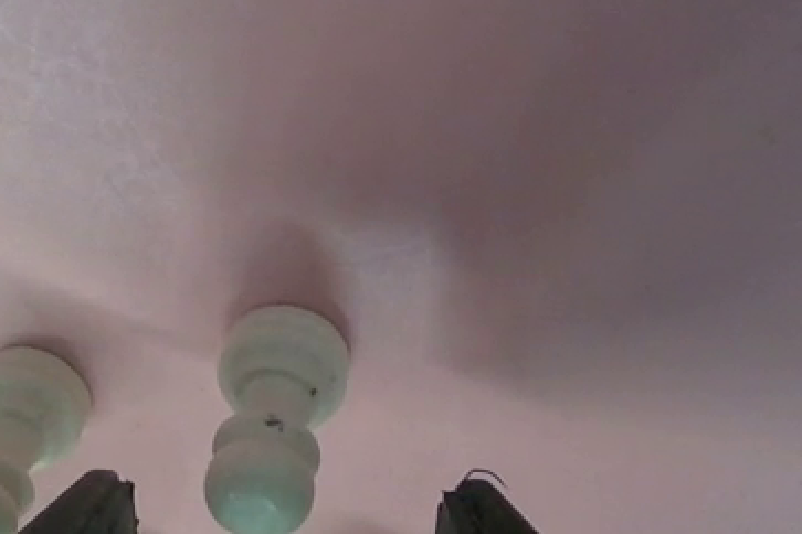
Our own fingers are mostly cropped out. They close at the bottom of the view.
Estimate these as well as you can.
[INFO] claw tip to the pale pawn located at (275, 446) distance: 1.0 cm.
